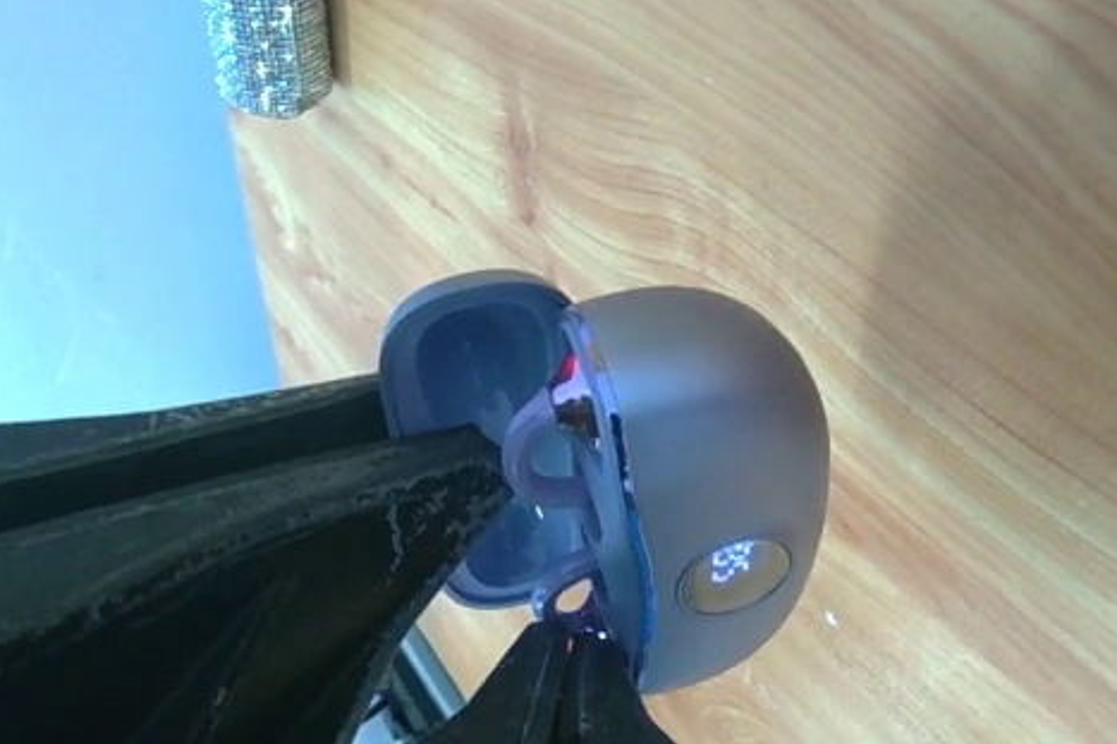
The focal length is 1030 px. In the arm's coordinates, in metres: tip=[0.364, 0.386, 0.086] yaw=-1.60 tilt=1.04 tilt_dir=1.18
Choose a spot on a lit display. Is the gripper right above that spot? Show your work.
Lit display: at (730, 572)
Going straight down, the gripper lands at: (568, 651)
Error right in the picture ≈ 0.020 m
Error up in the picture ≈ 0.021 m
Picture right, in the arm's axes = (cos(yaw), sin(yaw)) = (cos(-1.60), sin(-1.60)) = (-0.029, -1.000)
Picture up, in the arm's axes = (-sin(yaw), cos(yaw)) = (1.000, -0.029)
Move = error right × picture right + error up × picture up = 0.020 × (-0.029, -1.000) + 0.021 × (1.000, -0.029) = (0.020, -0.021) m
Target = tip + move = (0.364, 0.386) + (0.020, -0.021) = (0.384, 0.365) m
Distance to move = √(0.020² + (-0.021)²) = 0.029 m
Lined up (within 0.02 m)? 0.029 ≥ 0.02, so no
